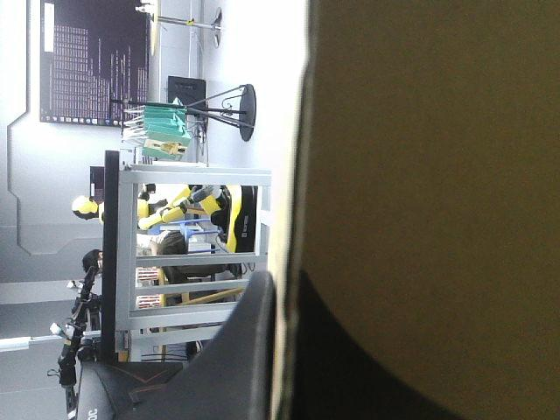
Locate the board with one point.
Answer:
(437,175)

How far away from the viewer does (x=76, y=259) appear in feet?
15.946

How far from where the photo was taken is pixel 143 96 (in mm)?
4916

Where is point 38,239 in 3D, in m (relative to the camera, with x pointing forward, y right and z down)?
(4.753, -2.582, 0.554)

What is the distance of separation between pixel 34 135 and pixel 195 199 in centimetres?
252.7

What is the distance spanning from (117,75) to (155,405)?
5.258m

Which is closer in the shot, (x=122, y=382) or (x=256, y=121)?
(x=122, y=382)

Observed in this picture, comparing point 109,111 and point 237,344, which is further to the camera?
point 109,111

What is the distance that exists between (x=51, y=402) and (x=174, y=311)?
2807 millimetres

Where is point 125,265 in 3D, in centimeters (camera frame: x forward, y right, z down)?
(152.8, -53.0, 27.1)

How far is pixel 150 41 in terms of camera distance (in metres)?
4.885

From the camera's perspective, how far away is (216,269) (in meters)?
3.327

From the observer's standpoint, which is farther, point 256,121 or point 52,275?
point 52,275

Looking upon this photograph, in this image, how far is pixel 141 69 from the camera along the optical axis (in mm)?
4897

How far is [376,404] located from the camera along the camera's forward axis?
2.39 inches

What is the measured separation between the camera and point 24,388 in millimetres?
3728

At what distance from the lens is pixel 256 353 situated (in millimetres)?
77

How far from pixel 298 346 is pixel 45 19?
215.95 inches
